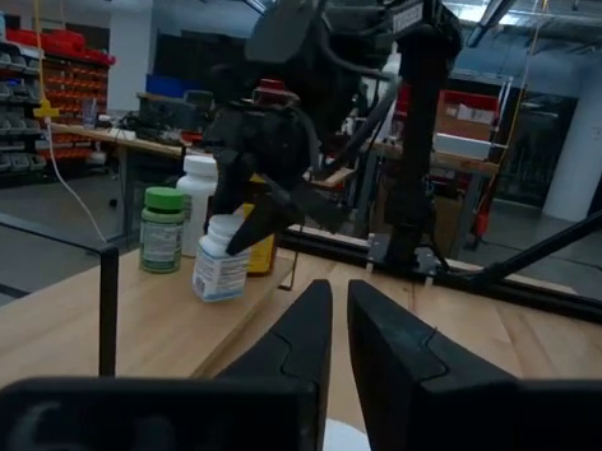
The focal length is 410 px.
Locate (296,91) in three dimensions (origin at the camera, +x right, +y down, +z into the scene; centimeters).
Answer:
(-0.4, -11.9, 36.8)

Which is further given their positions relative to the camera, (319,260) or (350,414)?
(319,260)

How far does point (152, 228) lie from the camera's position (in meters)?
0.474

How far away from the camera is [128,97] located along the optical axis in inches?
187.17

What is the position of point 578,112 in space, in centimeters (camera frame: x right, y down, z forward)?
(295.2, -120.1, 432.2)

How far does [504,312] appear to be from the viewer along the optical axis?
67.1 cm

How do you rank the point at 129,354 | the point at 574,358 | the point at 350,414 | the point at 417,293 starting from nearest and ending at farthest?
the point at 129,354 → the point at 350,414 → the point at 574,358 → the point at 417,293

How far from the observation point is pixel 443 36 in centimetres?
56.7

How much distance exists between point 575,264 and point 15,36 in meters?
5.410

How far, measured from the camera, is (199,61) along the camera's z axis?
14.172 ft

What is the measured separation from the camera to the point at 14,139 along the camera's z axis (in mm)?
3855

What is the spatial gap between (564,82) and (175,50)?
413.1 centimetres

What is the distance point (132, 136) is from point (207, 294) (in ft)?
8.034

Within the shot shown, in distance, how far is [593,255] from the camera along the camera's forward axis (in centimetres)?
394.5

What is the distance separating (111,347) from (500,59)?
505.4 cm

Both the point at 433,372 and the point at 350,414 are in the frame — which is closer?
the point at 433,372

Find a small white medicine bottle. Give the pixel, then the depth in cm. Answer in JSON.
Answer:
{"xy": [220, 264], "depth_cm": 43.1}

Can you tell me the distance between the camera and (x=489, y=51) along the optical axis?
4370 mm

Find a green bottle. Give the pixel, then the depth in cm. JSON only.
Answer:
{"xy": [162, 229], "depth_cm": 47.5}
